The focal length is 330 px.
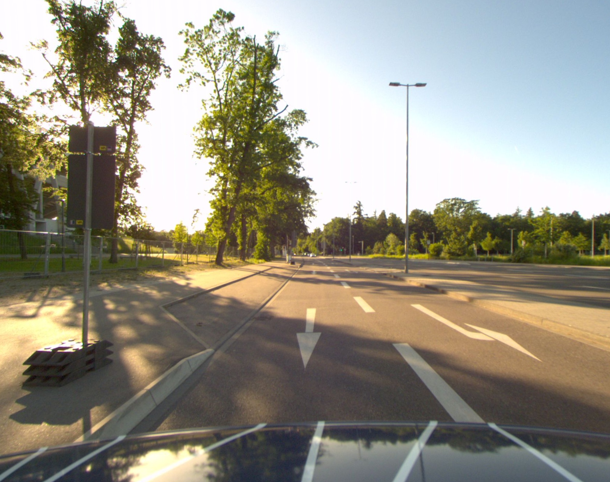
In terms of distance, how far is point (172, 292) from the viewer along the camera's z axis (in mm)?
12469

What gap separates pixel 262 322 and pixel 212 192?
26253 mm

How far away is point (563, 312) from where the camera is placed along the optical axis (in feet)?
23.8

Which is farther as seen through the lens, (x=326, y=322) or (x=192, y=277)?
(x=192, y=277)

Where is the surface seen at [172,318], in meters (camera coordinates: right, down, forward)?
(-3.33, 1.97, 8.48)

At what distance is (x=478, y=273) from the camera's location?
21171 millimetres

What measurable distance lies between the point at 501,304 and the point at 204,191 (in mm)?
27813

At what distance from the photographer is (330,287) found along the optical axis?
1579cm

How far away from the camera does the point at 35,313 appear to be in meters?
8.32

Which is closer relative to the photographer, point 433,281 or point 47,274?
point 433,281

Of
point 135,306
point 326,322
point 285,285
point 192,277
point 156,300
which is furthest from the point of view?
point 192,277

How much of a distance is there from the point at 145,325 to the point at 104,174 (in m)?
4.29

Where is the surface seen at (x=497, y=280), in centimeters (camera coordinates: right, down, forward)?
(978, 201, 1623)

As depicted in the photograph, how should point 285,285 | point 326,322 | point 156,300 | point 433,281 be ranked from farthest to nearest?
point 285,285 > point 433,281 > point 156,300 > point 326,322

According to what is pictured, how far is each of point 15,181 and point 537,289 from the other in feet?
127

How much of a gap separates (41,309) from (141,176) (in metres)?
17.9

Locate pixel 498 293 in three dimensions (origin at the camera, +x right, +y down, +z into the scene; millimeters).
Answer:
(6541, 1759, 10778)

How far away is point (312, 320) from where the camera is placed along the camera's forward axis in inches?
329

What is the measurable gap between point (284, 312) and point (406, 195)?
14.3 metres

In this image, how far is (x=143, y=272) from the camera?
2098cm

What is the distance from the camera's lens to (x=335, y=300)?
11458 mm

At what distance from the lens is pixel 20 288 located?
1200 cm

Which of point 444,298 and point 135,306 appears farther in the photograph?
point 444,298
